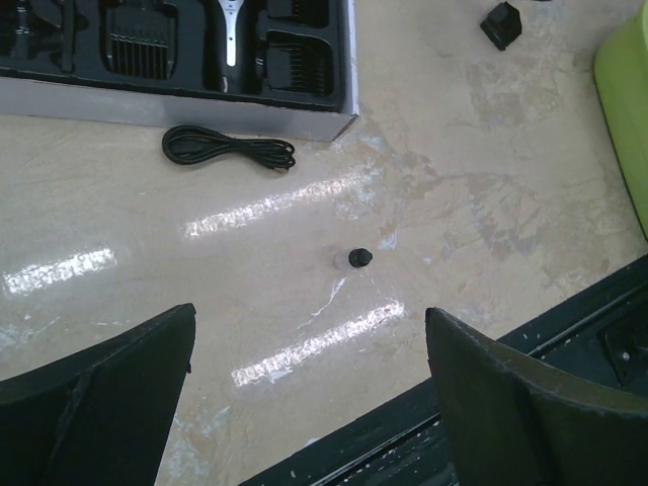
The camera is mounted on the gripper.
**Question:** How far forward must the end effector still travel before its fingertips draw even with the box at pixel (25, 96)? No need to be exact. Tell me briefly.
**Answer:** About 18 centimeters.

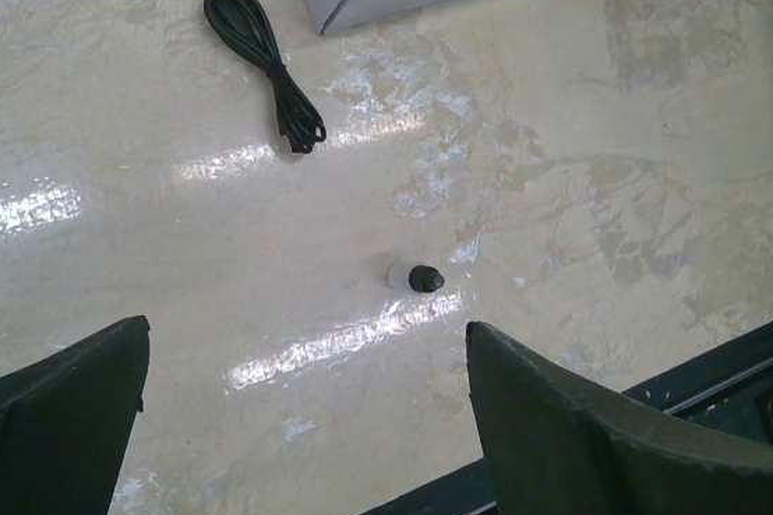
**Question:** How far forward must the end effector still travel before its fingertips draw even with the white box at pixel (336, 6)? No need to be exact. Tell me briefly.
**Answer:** About 22 centimeters.

